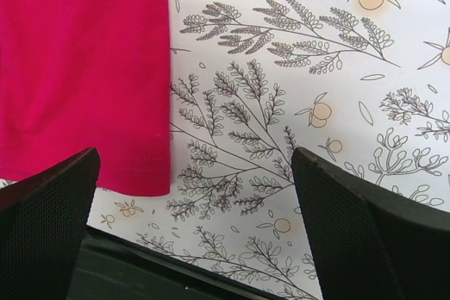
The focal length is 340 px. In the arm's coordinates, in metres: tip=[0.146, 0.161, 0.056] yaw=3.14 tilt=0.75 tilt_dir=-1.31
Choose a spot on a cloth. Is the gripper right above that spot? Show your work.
Cloth: at (45, 9)
Where the gripper would land: (214, 134)
Gap right in the picture ≈ -0.099 m
Gap up in the picture ≈ 0.072 m
Picture right, in the arm's axes = (cos(yaw), sin(yaw)) = (cos(3.14), sin(3.14)) = (-1.000, 0.002)
Picture up, in the arm's axes = (-sin(yaw), cos(yaw)) = (-0.002, -1.000)
Move = gap right × picture right + gap up × picture up = -0.099 × (-1.000, 0.002) + 0.072 × (-0.002, -1.000) = (0.099, -0.072) m
Target = tip + move = (0.146, 0.161) + (0.099, -0.072) = (0.245, 0.089) m
Length of the move = √(0.099² + (-0.072)²) = 0.122 m
Lined up (within 0.02 m)? 0.122 ≥ 0.02, so no
